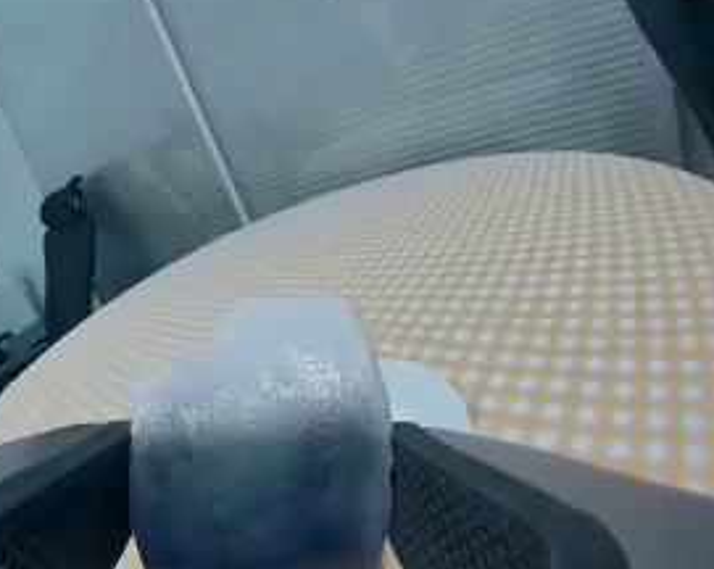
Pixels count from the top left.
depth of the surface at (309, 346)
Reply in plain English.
Maybe 99 mm.
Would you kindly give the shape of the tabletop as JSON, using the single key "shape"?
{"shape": "round"}
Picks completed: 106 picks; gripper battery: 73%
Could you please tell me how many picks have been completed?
106 picks have been completed.
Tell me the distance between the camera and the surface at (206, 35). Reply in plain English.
The depth is 864 mm.
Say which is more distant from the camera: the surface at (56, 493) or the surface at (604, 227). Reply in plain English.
The surface at (604, 227) is the farther one.
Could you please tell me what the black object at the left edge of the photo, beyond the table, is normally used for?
Sitting on
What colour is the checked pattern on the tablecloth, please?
The checked pattern is yellow and white.
